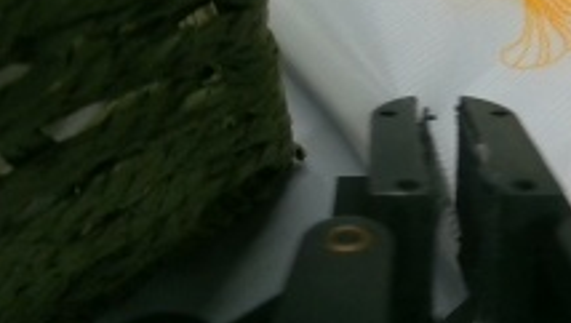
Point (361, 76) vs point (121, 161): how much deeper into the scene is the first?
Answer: 1.7in
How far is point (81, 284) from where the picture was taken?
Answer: 3.9in
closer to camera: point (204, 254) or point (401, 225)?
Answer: point (401, 225)
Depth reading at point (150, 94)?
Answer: 2.9in
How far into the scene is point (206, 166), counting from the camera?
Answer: 3.7in
